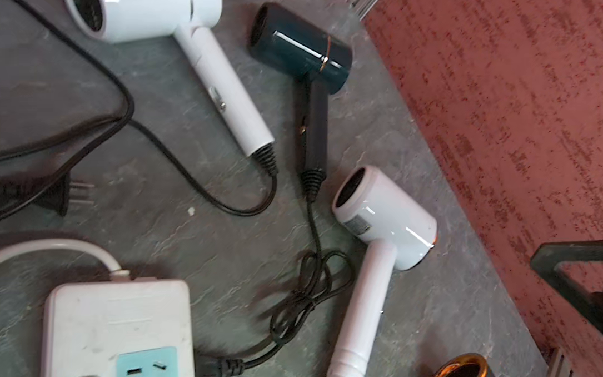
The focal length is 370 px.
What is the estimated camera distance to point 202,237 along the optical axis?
1.141 feet

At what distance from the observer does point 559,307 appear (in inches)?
23.47

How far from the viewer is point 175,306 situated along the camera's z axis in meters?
0.281

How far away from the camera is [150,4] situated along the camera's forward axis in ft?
1.197

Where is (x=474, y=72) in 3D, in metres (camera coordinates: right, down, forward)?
(0.309, -0.194, 0.627)

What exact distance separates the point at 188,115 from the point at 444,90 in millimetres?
480

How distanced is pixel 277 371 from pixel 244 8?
416 millimetres

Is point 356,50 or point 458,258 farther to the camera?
point 356,50

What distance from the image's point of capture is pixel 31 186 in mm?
291

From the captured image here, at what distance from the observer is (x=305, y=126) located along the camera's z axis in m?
0.445

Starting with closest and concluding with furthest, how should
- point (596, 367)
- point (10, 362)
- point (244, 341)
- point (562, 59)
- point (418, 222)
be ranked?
point (10, 362) → point (244, 341) → point (418, 222) → point (562, 59) → point (596, 367)

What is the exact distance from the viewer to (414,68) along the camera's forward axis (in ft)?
2.327

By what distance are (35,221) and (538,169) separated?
2.133 ft

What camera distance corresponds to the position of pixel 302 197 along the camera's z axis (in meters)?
0.431

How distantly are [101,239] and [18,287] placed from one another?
0.175 feet

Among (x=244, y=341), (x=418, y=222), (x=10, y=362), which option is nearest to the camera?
(x=10, y=362)

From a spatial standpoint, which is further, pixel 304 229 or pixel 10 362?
pixel 304 229

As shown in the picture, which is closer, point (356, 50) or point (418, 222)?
point (418, 222)

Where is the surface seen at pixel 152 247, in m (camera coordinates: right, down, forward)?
(-0.114, 0.045, 0.322)

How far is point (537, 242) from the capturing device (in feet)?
1.978

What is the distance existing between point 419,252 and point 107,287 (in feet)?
0.959

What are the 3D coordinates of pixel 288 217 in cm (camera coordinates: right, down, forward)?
(-1.0, 3.0, 40.8)

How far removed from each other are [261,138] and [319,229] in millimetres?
111
